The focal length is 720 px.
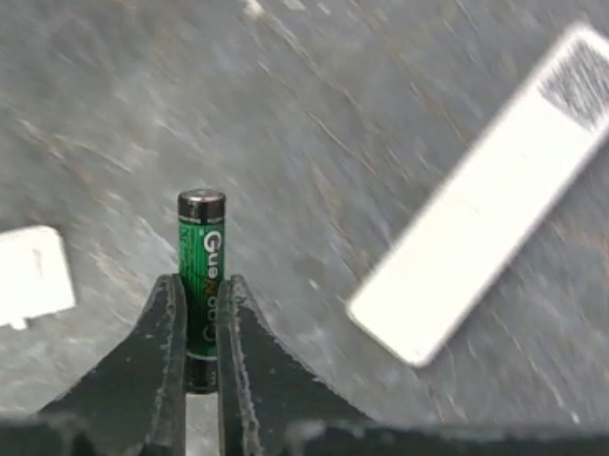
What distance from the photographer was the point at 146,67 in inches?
11.95

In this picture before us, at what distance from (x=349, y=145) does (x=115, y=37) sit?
11.2 cm

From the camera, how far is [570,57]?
0.295 metres

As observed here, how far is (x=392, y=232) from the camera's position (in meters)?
0.303

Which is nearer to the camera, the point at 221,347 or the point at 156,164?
the point at 221,347

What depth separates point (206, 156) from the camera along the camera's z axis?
301mm

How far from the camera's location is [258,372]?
0.306ft

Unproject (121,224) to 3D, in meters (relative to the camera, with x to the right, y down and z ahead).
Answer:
(-0.077, -0.001, 0.295)

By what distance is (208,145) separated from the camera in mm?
301

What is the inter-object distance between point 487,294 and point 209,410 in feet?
0.777

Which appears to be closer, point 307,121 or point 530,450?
point 530,450

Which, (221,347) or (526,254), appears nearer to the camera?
(221,347)

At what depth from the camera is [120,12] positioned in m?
0.306

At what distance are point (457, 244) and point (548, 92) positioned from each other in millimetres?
71

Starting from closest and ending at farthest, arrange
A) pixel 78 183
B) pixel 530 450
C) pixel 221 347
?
pixel 530 450 → pixel 221 347 → pixel 78 183

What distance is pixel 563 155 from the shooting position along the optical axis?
28.9cm

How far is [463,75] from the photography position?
12.32 inches

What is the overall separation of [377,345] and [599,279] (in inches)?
3.69

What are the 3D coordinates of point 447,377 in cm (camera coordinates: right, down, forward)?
(5.6, 5.9, 29.7)

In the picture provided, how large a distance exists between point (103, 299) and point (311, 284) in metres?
0.086

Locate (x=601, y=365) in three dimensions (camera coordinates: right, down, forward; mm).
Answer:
(116, 54, 302)

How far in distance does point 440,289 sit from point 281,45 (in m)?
0.122

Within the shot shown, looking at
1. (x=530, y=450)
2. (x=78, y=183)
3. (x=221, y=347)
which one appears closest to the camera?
(x=530, y=450)
